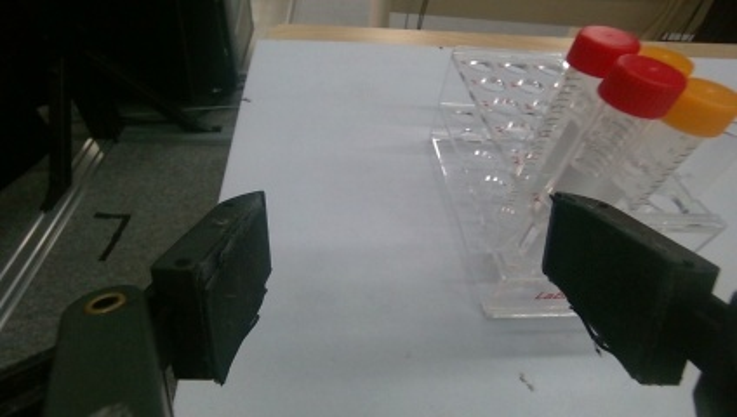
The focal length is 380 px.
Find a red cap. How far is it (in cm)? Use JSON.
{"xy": [642, 86], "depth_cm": 11.7}
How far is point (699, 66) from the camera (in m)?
0.46
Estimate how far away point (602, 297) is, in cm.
8.1
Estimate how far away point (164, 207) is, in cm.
110.8
